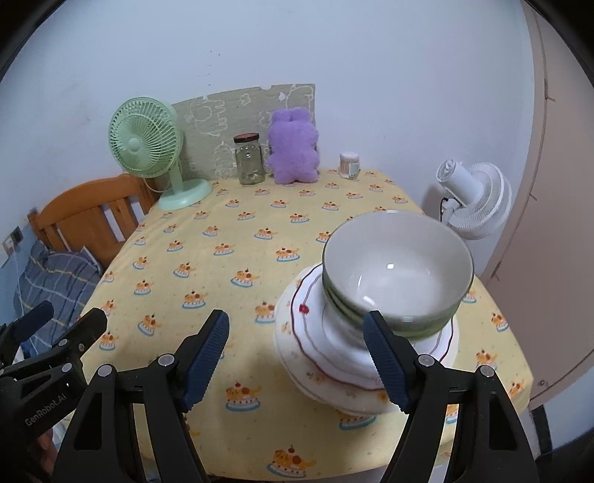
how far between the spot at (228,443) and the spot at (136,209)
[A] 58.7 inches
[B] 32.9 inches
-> B
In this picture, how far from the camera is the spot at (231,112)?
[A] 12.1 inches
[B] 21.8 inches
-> B
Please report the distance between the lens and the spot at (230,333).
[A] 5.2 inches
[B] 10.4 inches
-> B
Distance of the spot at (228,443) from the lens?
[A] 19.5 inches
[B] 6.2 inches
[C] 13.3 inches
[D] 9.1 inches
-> B
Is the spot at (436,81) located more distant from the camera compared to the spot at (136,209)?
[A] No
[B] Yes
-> A
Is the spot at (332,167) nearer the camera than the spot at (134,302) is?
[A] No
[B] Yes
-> A
